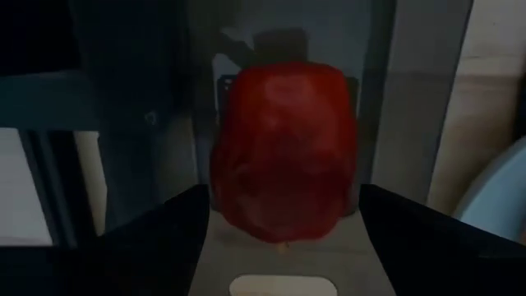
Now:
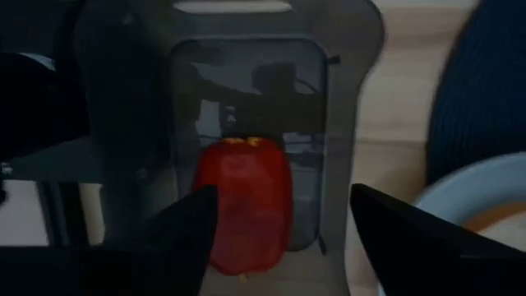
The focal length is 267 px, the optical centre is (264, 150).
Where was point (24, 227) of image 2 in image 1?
[13, 189]
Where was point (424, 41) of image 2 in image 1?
out of view
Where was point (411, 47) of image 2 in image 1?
out of view
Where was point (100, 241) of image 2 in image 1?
[103, 206]
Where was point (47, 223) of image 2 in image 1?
[39, 184]
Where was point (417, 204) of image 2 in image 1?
[509, 155]
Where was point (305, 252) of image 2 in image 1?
[347, 219]
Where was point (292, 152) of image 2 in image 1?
hidden
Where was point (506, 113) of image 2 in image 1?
out of view
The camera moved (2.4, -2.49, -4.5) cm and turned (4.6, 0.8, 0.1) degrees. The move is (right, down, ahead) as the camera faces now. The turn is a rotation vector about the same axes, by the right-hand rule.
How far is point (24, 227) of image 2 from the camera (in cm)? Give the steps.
Same point in image 1: (13, 189)
Lens distortion: small
Corrected for the turn = (13, 189) rotated by (-4.6, -0.8, -0.1) degrees = (2, 212)
Shift in x = 2 - 24 = -22 px
Pixels from centre = 2 - 264 = -262 px
Depth = (focal length * move right - pixels from centre * move ahead) / shift = (267 * 2.4 - (-262) * (-4.5)) / (-22) = (640.8 - 1179) / (-22) = -538.2 / (-22) = 24.5 cm
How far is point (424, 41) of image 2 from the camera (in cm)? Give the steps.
Same point in image 1: out of view, so can't triangulate
Depth by eye: about 18.8 cm
